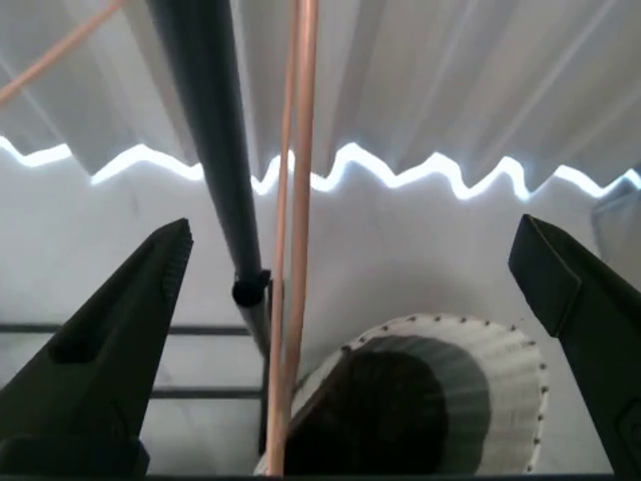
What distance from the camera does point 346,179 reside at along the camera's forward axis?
46.96 inches

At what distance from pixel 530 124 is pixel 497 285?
43.9 cm

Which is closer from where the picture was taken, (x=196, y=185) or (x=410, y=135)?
(x=410, y=135)

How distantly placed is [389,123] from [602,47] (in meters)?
0.407

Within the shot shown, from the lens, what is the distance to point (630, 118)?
0.898 meters

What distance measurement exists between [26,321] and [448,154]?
1090 millimetres

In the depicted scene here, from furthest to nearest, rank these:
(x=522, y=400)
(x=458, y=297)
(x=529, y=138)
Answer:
(x=458, y=297) → (x=529, y=138) → (x=522, y=400)

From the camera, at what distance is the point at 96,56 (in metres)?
0.786

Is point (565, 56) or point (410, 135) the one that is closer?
point (565, 56)

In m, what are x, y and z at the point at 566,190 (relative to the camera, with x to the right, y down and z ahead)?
(0.716, -0.146, 1.247)

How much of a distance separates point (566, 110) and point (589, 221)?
0.508m

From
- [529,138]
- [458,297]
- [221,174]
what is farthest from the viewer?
[458,297]

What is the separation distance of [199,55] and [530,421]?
2.239 feet

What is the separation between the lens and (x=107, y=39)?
0.737 meters

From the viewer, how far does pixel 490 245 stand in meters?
1.187

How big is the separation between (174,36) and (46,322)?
3.638 feet

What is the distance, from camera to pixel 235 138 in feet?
0.505

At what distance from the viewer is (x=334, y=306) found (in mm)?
1098

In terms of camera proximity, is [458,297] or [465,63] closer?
[465,63]

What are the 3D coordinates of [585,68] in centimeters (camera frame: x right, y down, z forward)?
(47.5, -30.8, 76.4)

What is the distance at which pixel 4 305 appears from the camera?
39.73 inches

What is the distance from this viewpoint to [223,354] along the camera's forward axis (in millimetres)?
1028

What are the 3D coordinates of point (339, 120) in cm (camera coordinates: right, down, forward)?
(4.1, -25.5, 92.3)
